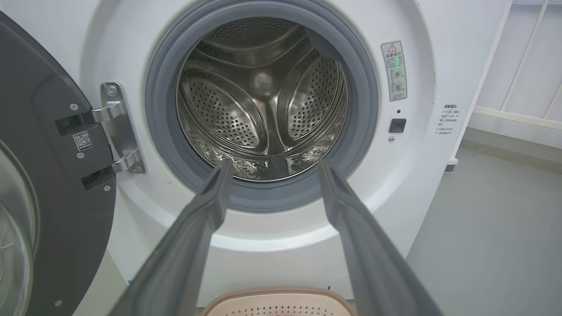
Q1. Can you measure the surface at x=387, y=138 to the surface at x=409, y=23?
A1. roughly 0.162 meters

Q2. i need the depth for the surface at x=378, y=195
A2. roughly 0.386 meters

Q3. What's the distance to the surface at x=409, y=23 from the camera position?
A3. roughly 0.265 meters

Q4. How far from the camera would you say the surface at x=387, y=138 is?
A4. roughly 0.345 meters

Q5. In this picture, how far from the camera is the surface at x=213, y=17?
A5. roughly 0.257 meters

